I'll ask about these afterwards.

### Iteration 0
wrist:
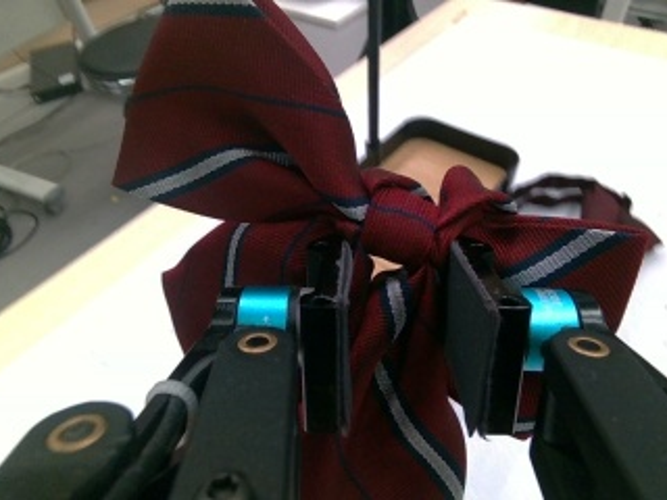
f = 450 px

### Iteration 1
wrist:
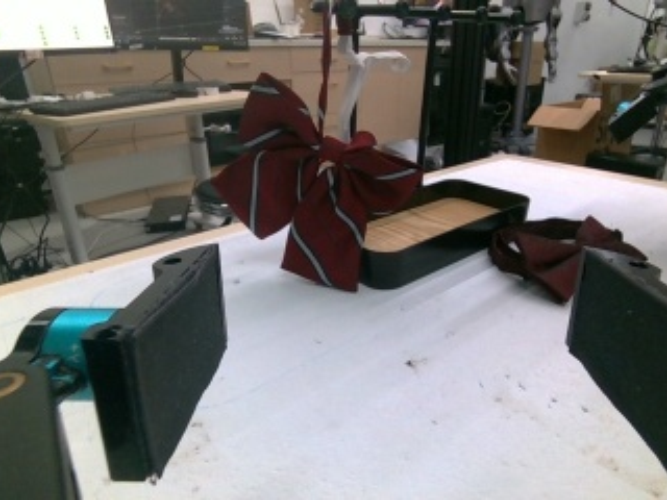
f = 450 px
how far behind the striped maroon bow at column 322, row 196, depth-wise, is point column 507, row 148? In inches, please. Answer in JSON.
{"answer_in": 117}
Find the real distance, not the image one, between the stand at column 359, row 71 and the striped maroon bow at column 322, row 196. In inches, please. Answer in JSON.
{"answer_in": 4}
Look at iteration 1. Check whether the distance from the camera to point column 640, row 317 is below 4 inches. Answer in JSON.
{"answer": true}
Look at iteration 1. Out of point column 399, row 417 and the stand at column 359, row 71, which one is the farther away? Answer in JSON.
{"answer": "stand at column 359, row 71"}
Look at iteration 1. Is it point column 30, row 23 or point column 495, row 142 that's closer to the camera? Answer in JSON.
{"answer": "point column 30, row 23"}
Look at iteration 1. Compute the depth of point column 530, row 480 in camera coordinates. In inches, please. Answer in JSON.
{"answer_in": 7}
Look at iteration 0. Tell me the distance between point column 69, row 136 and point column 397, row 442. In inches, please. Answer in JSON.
{"answer_in": 74}
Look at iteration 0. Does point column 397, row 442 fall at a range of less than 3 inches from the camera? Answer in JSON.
{"answer": false}
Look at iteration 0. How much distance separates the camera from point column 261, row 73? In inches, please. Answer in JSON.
{"answer_in": 3}
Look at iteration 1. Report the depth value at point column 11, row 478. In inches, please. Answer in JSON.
{"answer_in": 2}
